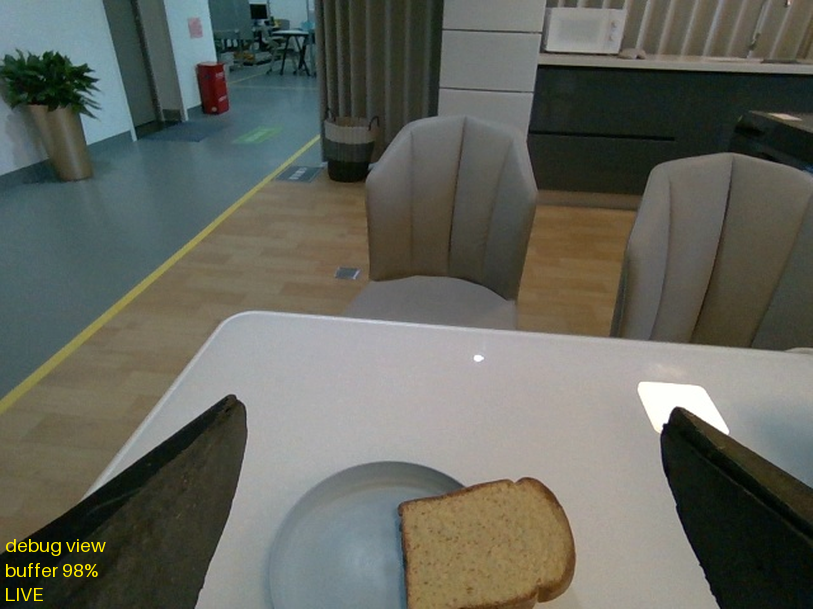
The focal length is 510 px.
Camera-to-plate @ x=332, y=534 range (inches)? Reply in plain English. I'd say 18.5 inches.
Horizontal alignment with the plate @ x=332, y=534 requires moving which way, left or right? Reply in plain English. Left, that's it.
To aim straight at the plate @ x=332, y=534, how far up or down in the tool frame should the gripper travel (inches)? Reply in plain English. Approximately 13.6 inches down.
